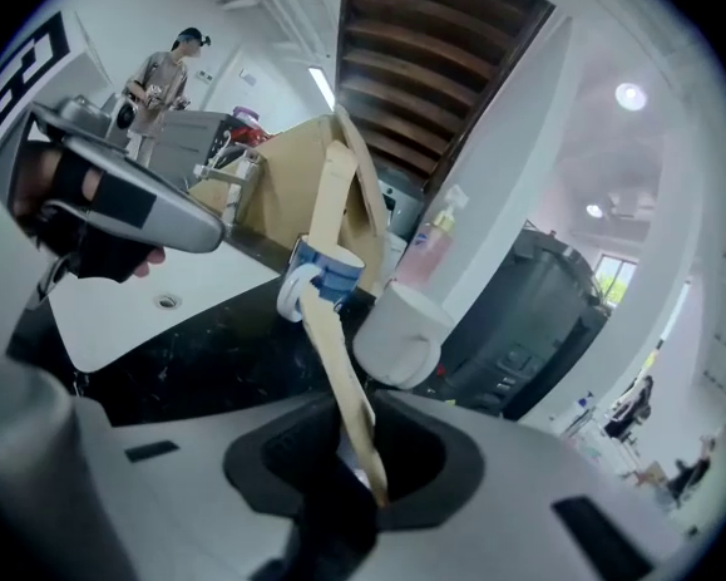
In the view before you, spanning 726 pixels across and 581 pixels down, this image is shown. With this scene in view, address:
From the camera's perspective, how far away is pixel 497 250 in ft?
1.74

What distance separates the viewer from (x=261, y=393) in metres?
0.12

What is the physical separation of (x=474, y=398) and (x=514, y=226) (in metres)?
0.75

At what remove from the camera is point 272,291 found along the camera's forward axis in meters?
0.24

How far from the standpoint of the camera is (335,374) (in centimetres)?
10.1

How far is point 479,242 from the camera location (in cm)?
55.9

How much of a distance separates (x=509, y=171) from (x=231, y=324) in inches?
35.33

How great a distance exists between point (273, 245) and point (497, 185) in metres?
0.81

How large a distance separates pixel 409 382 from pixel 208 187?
0.64m

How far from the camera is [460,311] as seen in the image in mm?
608

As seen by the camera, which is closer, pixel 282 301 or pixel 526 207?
pixel 282 301

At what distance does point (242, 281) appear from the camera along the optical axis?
9.31 inches

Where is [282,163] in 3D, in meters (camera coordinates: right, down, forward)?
(-0.169, -0.270, 0.341)

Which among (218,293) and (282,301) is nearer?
(282,301)

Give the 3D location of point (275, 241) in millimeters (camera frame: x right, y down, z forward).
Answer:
(-208, -117, 417)

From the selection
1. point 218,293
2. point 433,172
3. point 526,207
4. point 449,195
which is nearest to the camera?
point 218,293

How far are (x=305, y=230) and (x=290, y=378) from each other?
1.070ft

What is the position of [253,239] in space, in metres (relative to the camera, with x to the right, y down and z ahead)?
(-0.237, -0.113, 0.370)

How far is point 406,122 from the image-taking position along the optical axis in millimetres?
1458

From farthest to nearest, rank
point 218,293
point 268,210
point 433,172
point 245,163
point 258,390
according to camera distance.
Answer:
point 433,172, point 268,210, point 245,163, point 218,293, point 258,390

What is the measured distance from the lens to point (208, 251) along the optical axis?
0.314 feet

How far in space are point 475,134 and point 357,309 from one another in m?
2.23

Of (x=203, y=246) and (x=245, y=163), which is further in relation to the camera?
(x=245, y=163)
